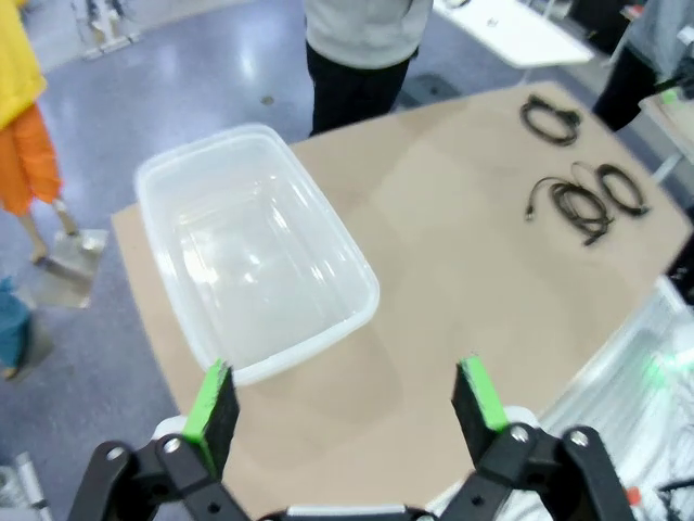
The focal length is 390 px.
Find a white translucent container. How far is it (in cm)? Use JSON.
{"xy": [268, 277], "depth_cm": 53.3}
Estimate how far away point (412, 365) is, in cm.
50.6
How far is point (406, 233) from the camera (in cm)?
61.4
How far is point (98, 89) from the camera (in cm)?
207.0
